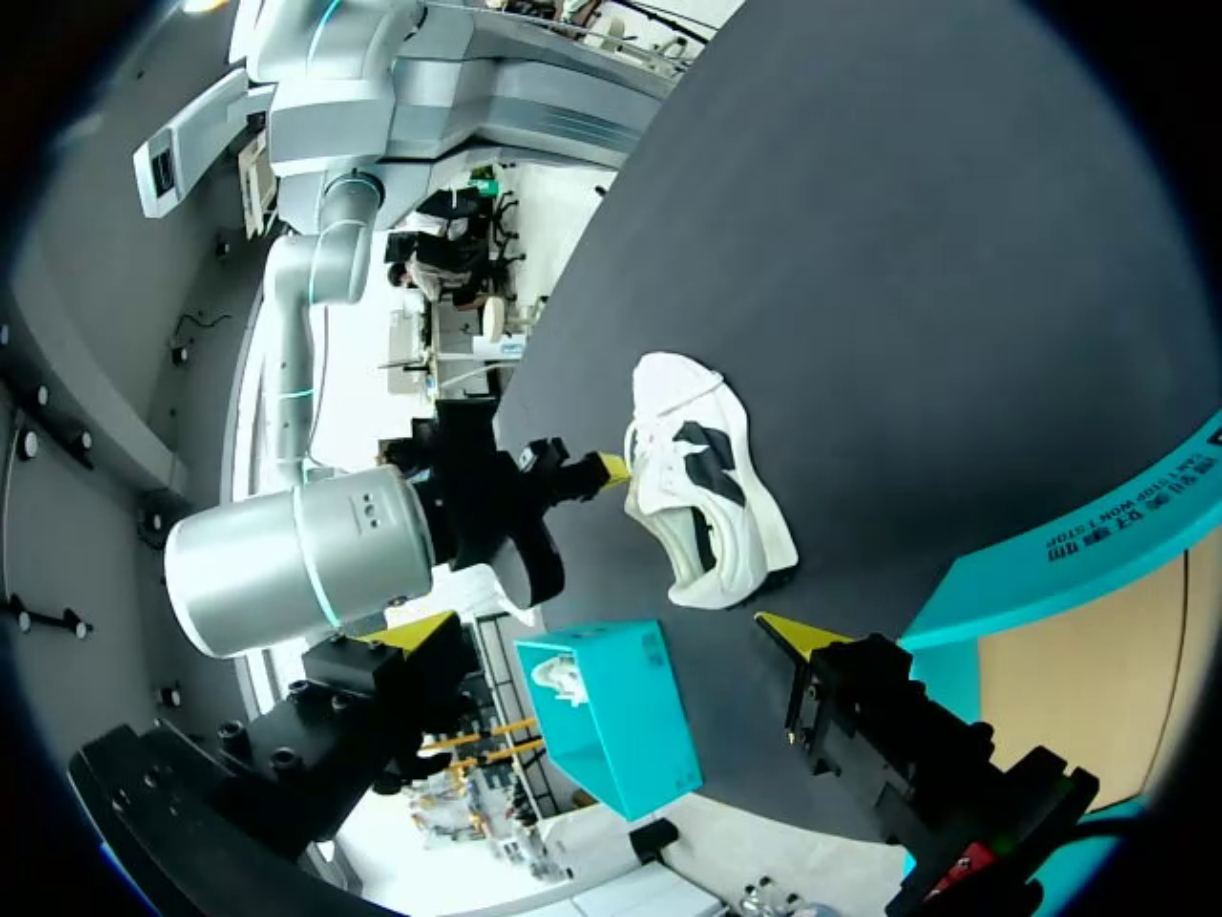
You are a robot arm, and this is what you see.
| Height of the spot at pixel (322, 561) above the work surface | 0.377 meters. |
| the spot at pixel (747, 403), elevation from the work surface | 0.000 meters. |
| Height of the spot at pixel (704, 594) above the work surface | 0.098 meters. |
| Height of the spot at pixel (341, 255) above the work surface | 0.418 meters. |
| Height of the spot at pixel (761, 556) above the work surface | 0.040 meters. |
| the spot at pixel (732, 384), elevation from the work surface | 0.000 meters. |
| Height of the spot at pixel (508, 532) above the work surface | 0.254 meters. |
